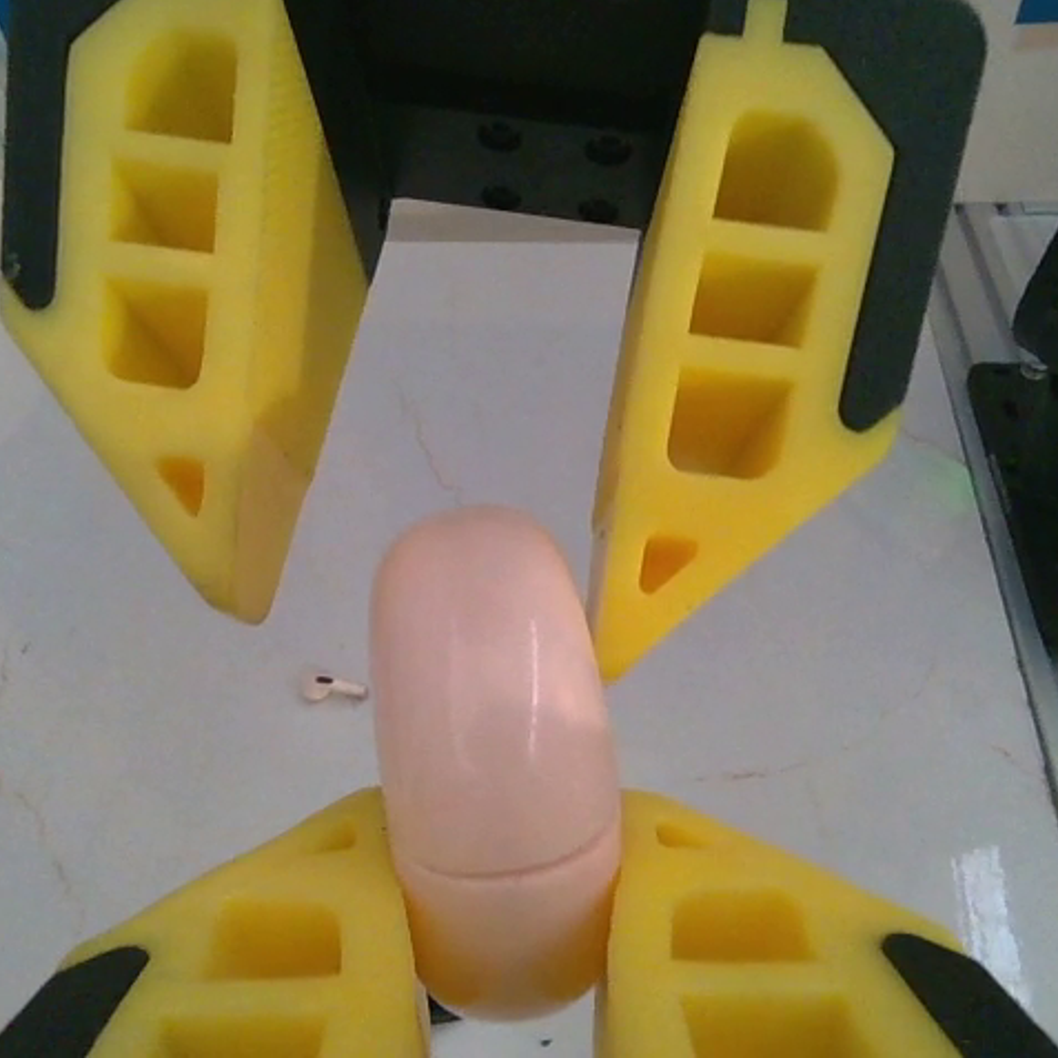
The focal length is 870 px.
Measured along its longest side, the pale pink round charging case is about 4.4 cm.
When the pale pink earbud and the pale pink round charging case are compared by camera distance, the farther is the pale pink earbud.
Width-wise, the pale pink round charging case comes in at 2.0 cm.
